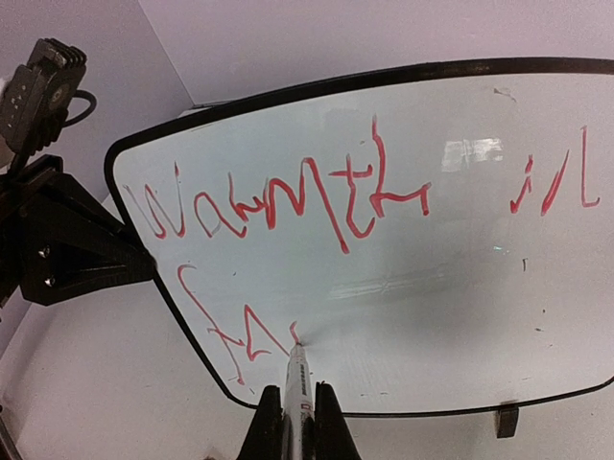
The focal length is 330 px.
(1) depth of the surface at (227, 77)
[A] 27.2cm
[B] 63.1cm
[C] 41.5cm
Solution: B
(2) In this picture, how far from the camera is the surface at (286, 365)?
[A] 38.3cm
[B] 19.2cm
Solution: B
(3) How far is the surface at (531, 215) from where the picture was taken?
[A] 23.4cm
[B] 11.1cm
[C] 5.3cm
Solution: B
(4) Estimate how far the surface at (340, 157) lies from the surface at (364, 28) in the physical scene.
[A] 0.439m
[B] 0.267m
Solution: A
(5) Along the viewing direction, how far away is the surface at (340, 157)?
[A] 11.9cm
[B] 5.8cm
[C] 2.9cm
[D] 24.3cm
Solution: A
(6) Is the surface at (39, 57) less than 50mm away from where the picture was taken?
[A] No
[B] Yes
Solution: A
